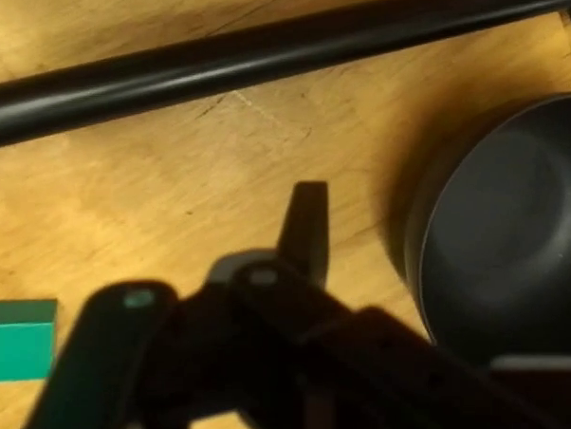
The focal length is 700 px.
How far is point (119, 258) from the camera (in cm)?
36.8
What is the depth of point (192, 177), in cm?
36.9
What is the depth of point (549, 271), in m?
0.440
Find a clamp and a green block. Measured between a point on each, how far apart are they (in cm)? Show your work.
Clamp: pixel (261, 53), depth ≈ 32.5 cm
Green block: pixel (14, 341), depth ≈ 33.8 cm
Gap across the image ≈ 18.5 cm
Depth gap = 33.8 − 32.5 = 1.3 cm
Straight-line distance = √(gap across the image² + depth gap²) = √(18.5² + 1.3²) = 18.5 cm
